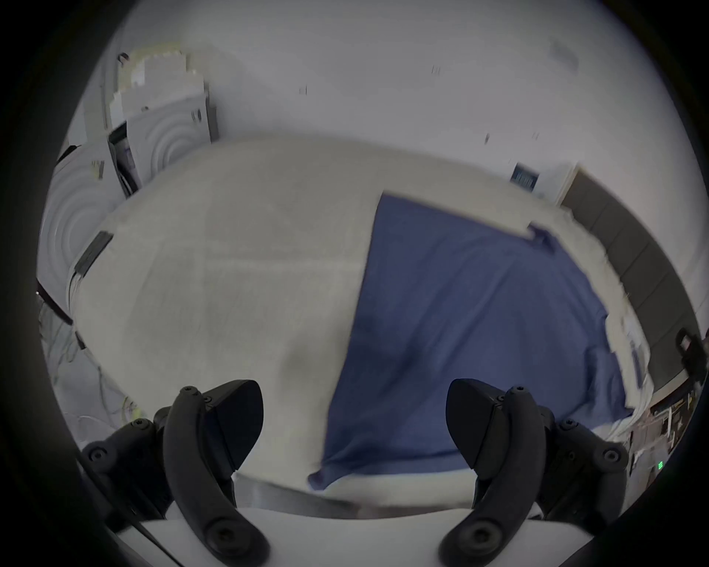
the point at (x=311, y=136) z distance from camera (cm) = 83.2
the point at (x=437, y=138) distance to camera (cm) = 84.3
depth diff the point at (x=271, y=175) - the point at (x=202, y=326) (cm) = 26.3
